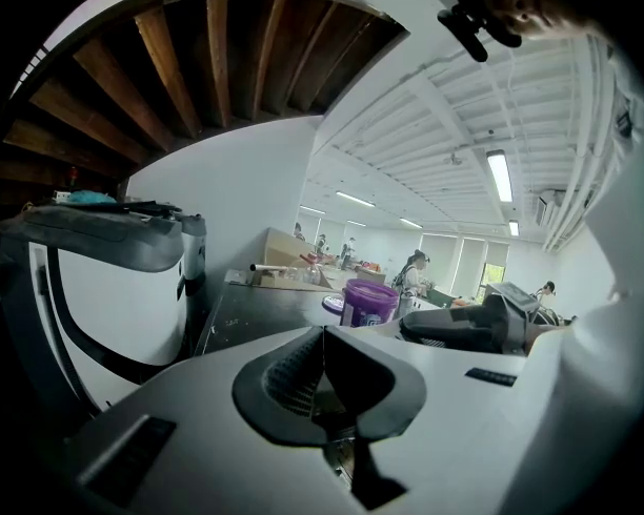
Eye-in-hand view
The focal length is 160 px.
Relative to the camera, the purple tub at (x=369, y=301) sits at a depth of 393 millimetres.
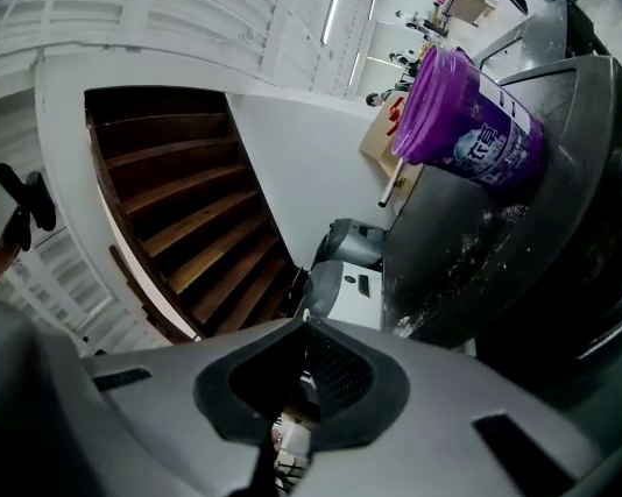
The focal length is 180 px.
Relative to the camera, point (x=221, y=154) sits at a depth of 1321 millimetres.
